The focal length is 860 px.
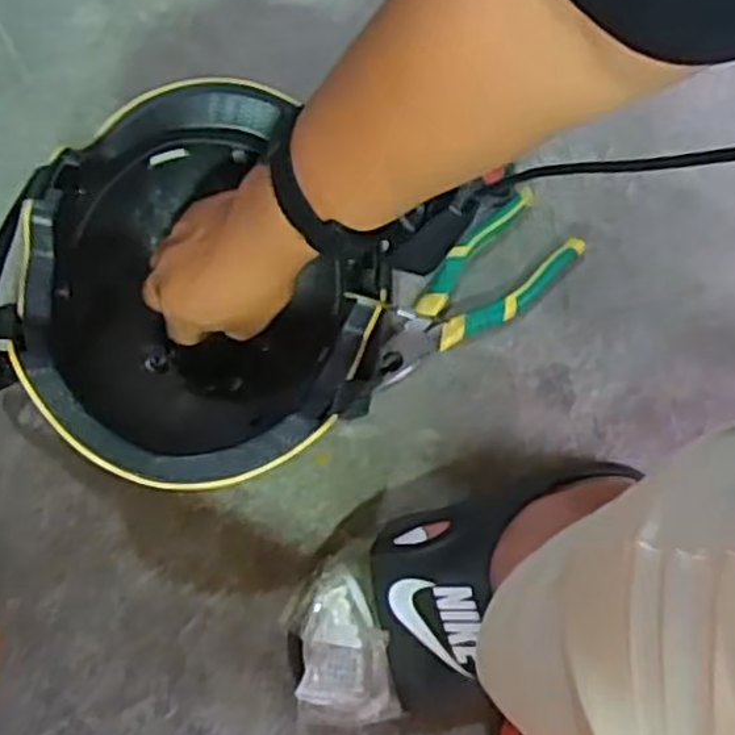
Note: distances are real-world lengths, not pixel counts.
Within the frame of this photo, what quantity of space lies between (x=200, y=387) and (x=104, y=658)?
0.640ft

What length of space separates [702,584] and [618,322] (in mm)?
485

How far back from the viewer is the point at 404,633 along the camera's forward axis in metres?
0.55

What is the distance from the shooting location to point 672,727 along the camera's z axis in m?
0.19

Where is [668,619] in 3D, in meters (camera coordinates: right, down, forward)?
(0.072, 0.060, 0.207)

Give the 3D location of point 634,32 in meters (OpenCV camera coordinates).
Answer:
(0.087, -0.110, 0.281)

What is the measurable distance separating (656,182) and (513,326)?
0.17 m

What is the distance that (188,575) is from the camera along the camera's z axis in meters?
0.61

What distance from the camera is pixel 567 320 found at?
65.7cm

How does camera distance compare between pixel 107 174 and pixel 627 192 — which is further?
pixel 627 192

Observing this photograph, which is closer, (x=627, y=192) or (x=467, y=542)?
(x=467, y=542)

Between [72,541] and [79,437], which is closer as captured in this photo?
[79,437]

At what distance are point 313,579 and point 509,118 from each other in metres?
0.35

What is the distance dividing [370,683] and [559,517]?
0.16 m

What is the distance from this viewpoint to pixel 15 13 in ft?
2.31

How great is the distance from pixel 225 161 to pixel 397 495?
0.27 m

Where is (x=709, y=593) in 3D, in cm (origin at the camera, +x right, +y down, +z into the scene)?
(7.7, 5.1, 19.5)

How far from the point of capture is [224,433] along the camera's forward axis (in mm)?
565

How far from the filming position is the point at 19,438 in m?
0.64

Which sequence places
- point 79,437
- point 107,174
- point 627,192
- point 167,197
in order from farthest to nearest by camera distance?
point 627,192 → point 167,197 → point 107,174 → point 79,437

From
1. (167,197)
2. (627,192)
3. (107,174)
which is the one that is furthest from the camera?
(627,192)

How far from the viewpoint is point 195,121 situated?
22.19 inches

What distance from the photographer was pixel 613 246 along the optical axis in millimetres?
674
